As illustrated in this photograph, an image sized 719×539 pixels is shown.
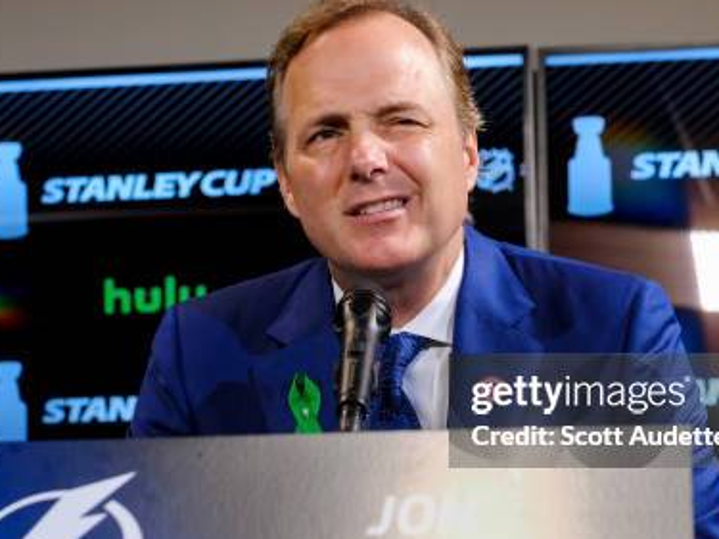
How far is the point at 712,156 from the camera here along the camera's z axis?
12.1 feet

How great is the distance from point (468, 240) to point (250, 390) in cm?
40

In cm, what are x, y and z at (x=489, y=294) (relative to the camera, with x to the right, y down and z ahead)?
(17, 3, 228)

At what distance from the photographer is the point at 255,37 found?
4.10 meters

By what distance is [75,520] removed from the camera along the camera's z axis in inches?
53.1

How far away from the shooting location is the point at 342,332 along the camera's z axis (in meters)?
1.56

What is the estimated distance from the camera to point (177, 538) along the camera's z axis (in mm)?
1329

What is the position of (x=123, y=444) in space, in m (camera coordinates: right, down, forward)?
(-0.19, 0.14, 1.36)

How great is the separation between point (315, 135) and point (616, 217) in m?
1.65

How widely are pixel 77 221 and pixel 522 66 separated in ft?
3.45

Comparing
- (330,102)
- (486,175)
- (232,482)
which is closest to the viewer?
(232,482)

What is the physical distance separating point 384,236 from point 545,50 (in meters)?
1.66

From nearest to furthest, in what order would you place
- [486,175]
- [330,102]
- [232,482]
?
[232,482] → [330,102] → [486,175]

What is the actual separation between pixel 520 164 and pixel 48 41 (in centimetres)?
125

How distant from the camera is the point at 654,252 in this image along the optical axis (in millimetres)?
3659

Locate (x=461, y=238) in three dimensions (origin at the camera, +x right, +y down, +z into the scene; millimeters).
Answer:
(143, -43, 2406)

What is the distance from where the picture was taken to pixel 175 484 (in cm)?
135

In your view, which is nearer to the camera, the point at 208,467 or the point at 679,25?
the point at 208,467

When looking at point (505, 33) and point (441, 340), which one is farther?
point (505, 33)

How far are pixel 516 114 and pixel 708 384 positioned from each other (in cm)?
71

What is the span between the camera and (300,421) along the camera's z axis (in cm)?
203

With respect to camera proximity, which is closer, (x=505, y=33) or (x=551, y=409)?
(x=551, y=409)

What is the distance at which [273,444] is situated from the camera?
1345 millimetres
